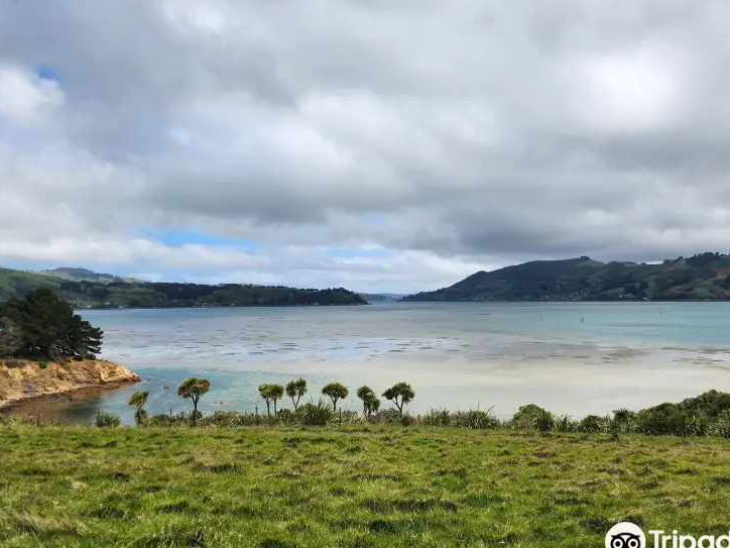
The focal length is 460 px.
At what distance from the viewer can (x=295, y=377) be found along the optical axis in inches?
2850

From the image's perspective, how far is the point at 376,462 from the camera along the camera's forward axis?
17.7 m

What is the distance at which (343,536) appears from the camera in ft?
30.0

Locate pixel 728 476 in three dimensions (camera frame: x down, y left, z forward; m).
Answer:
(6.81, -12.18, 14.86)

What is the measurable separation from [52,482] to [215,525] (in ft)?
19.8

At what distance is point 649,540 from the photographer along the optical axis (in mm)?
9404

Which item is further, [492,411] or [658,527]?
[492,411]

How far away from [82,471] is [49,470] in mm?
977

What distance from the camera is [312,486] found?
13181mm

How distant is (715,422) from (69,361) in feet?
290

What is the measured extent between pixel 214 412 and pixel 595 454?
133 ft

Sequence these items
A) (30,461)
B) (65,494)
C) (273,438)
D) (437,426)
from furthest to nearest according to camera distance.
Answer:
(437,426) > (273,438) > (30,461) > (65,494)

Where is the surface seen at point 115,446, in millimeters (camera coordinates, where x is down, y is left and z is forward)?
(7868, 11293, 20998)

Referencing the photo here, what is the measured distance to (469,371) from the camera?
240 feet

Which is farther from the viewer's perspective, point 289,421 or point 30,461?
point 289,421

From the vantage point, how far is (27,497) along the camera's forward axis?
1090 cm

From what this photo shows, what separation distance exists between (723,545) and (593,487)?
4.61m

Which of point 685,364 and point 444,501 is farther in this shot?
point 685,364

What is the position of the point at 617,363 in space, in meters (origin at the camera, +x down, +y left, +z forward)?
(15.65, -43.71, 77.74)

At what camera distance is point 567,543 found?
9060 millimetres

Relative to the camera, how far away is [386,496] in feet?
39.4

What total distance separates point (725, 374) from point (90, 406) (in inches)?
3502

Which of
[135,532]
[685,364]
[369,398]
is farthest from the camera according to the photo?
[685,364]
